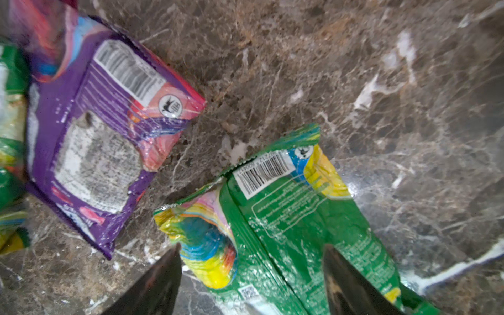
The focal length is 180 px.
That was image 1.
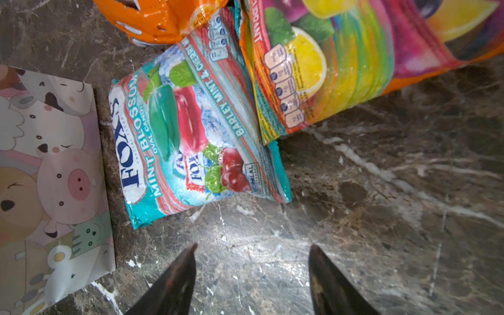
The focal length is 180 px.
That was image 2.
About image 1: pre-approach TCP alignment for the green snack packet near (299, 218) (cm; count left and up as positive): [-2.8, +1.5]
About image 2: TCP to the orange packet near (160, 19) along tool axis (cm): 9.2
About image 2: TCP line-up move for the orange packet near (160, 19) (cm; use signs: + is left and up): [+6.3, +11.3]
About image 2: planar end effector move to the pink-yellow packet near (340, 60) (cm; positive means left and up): [-4.1, +8.8]
